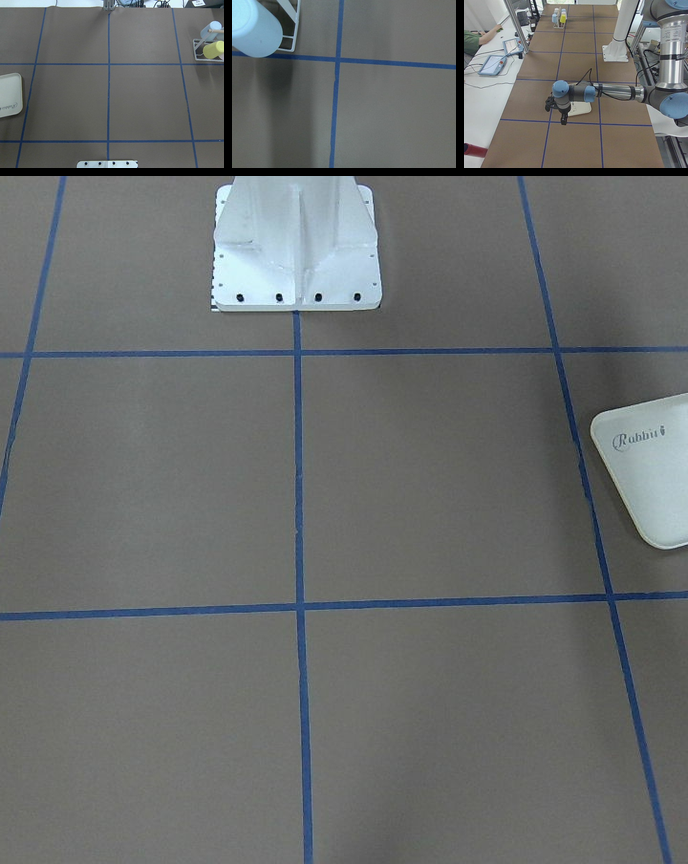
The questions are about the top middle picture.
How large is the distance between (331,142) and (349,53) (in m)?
0.19

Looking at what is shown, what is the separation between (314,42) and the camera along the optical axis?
0.33 meters

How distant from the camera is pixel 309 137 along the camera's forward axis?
0.34m

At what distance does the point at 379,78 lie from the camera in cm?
34.2

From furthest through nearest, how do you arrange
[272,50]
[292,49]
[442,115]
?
[442,115]
[292,49]
[272,50]

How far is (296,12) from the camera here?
12.96 inches

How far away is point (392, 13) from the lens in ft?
1.11

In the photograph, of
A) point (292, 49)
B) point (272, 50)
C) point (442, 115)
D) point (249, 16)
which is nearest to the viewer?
point (249, 16)

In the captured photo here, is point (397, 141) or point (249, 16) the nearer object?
point (249, 16)

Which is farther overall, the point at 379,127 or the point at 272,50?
the point at 379,127

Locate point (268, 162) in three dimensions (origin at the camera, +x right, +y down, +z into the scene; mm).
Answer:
(-159, 164, 337)

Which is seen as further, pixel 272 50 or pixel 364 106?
pixel 364 106

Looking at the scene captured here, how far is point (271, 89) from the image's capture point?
1.094ft

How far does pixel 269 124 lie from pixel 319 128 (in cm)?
10.3

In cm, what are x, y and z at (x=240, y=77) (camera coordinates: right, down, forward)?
(-21.4, -1.1, 33.1)

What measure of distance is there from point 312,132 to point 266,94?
123 mm

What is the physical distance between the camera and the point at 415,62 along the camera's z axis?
0.34 metres

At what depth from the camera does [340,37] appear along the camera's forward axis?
0.34 meters

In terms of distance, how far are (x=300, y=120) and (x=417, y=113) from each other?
0.25m

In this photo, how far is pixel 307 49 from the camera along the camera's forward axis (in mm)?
333

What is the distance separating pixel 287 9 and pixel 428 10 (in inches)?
11.18

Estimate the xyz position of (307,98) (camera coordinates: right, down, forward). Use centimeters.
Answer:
(-7.7, 3.1, 33.7)

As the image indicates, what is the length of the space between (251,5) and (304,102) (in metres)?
0.20
